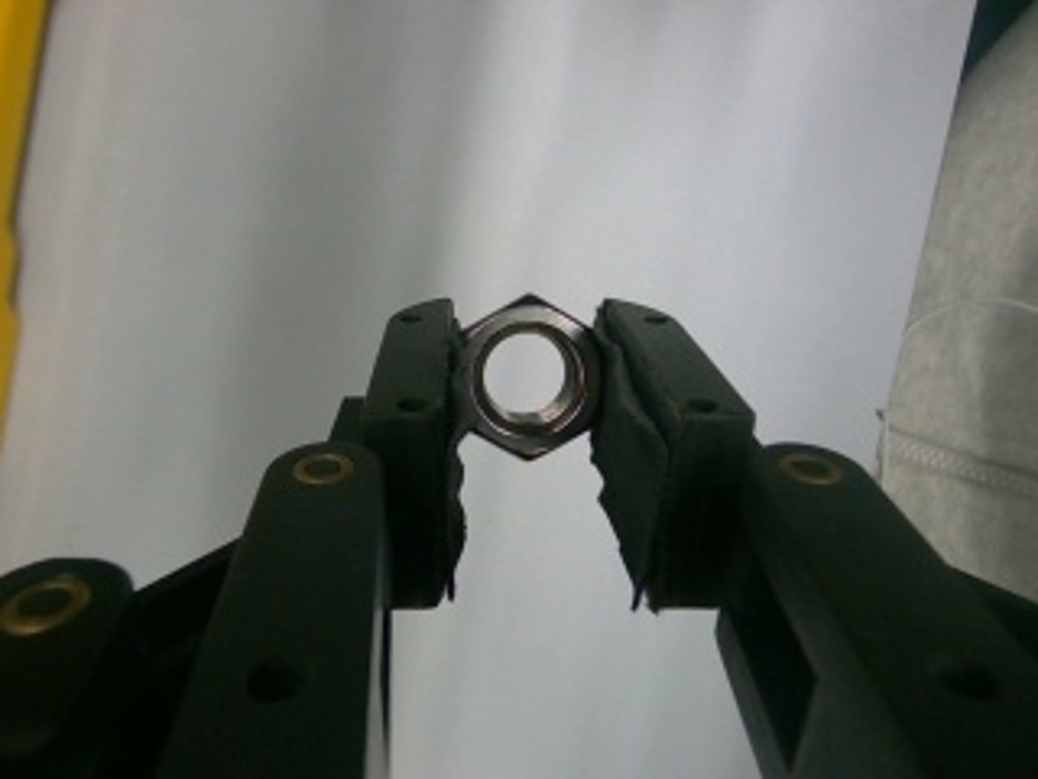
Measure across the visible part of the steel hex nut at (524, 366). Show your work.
True size ≈ 2.0 cm
Edge pixels: (498, 313), (563, 443)
Size in pixels = √((563 - 498)² + (443 - 313)²) = 145 px
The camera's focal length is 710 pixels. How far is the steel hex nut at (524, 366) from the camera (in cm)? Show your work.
Depth = focal length · true size / size in pixels = 710 · 2.0 / 145 = 9.8 cm
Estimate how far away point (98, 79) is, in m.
0.239
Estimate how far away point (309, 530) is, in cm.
6.8
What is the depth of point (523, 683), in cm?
24.5
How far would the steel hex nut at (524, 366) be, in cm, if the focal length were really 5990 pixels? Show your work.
Depth = focal length · true size / size in pixels = 5990 · 2.0 / 145 = 82.6 cm
